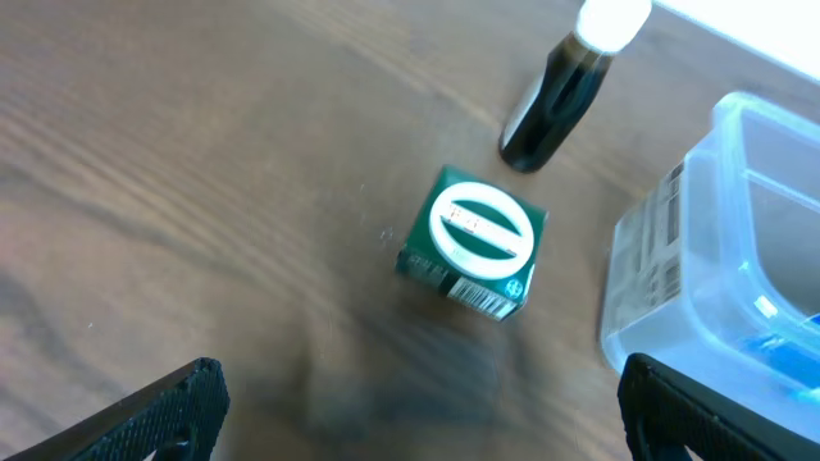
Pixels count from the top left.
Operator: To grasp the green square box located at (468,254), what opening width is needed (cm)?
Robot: 6.3 cm
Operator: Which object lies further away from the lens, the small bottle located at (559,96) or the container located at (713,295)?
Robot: The small bottle
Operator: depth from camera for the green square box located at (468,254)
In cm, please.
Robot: 20.4 cm
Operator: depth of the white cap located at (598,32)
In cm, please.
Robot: 20.2 cm
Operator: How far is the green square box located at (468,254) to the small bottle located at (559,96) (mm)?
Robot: 103 mm
